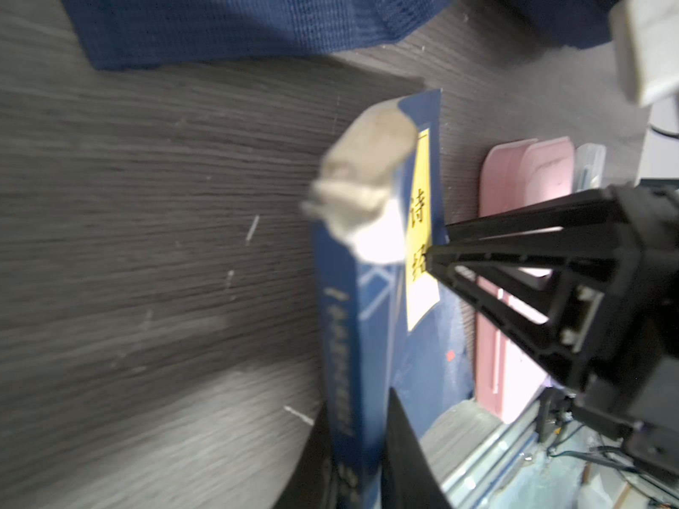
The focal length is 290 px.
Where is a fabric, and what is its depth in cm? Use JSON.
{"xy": [129, 32], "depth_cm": 6.9}
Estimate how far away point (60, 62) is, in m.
0.06
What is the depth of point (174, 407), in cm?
9.2
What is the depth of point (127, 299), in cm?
7.9
